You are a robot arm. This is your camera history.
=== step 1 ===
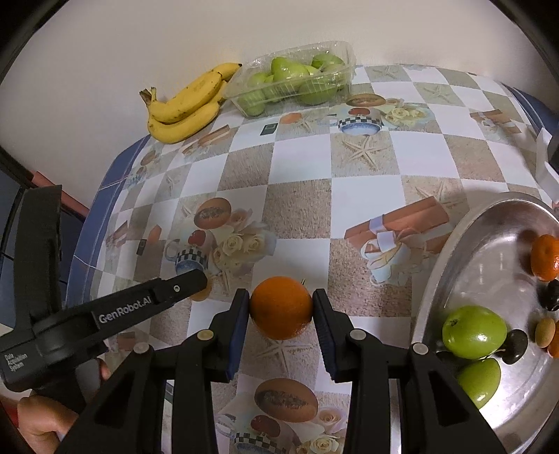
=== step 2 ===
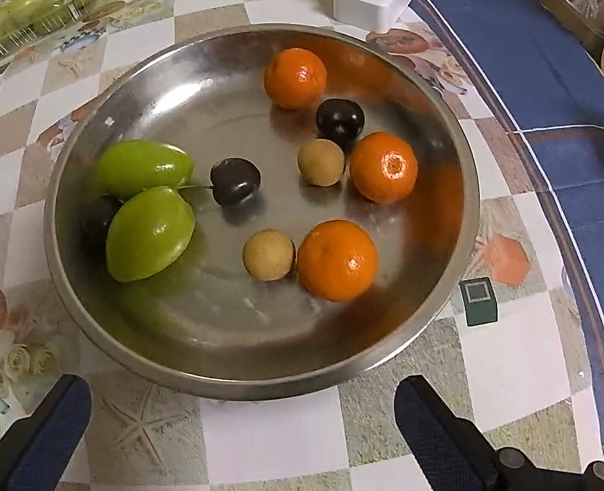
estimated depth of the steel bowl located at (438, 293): 15.1 centimeters
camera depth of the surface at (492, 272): 18.8 centimeters
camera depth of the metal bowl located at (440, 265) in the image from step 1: 10.4 centimeters
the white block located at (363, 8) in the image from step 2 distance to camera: 25.7 centimeters
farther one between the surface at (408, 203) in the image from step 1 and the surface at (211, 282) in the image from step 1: The surface at (211, 282) in the image from step 1
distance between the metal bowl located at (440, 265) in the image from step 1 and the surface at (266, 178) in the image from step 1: 18.0 centimeters
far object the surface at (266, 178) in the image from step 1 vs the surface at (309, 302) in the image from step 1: The surface at (266, 178) in the image from step 1
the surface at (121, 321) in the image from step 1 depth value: 7.3 centimeters
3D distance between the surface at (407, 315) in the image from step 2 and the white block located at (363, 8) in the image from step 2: 24.2 centimeters
